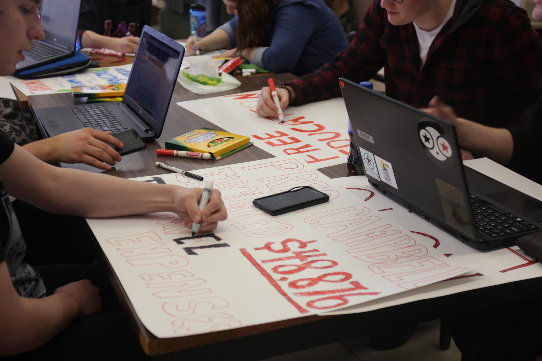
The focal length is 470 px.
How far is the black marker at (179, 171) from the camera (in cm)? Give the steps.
Edges: (155, 163), (203, 179)
Real size parallel to the image plane ≈ 12.0 cm
Size in pixels = √((203 - 155)² + (179 - 163)²) = 51 px
Depth = focal length × real size / size in pixels = 470 × 12.0 / 51 = 110.6 cm
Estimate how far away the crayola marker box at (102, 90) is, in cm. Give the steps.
Edges: (72, 93), (125, 89)
Real size parallel to the image plane ≈ 18.4 cm
Size in pixels = √((125 - 72)² + (93 - 89)²) = 53 px
Depth = focal length × real size / size in pixels = 470 × 18.4 / 53 = 163.2 cm
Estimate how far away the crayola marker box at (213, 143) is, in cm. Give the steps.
Edges: (165, 146), (251, 143)
Real size parallel to the image plane ≈ 23.1 cm
Size in pixels = √((251 - 165)² + (146 - 143)²) = 86 px
Depth = focal length × real size / size in pixels = 470 × 23.1 / 86 = 126.2 cm
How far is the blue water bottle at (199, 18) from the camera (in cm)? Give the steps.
Edges: (198, 3), (198, 37)
Real size parallel to the image plane ≈ 17.6 cm
Size in pixels = 37 - 3 = 34 px
Depth = focal length × real size / size in pixels = 470 × 17.6 / 34 = 243.3 cm
